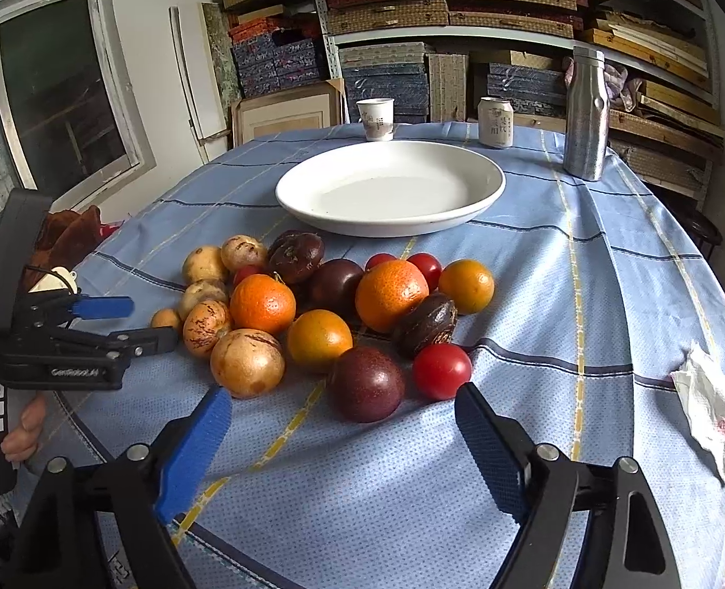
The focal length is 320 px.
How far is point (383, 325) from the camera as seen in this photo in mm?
189

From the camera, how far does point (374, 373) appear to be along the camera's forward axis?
147mm

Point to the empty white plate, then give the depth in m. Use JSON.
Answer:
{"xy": [389, 187], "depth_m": 0.371}

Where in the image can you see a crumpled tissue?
(711, 410)

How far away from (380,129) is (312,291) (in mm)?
471

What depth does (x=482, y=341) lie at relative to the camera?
18.4cm

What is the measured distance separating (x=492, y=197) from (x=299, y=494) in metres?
0.270

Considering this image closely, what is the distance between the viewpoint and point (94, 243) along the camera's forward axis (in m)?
0.592

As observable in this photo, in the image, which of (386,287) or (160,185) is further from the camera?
(160,185)

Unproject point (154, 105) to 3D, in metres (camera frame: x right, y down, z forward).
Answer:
(-0.959, -0.905, 1.069)

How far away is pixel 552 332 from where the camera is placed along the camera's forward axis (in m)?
0.187

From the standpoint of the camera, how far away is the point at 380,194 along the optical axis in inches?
14.10

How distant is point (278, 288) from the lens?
0.203 m

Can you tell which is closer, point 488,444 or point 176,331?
point 488,444

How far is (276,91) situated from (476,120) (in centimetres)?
102.8

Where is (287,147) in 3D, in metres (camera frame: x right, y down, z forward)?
(-0.158, -0.318, 0.626)

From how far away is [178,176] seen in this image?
132.4 cm

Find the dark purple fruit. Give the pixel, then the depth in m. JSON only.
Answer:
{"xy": [366, 384], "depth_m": 0.145}

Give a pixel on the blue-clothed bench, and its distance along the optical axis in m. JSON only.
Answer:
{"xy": [602, 280], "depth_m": 0.211}

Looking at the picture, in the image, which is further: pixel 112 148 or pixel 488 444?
pixel 112 148

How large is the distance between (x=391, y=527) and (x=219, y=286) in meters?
0.208
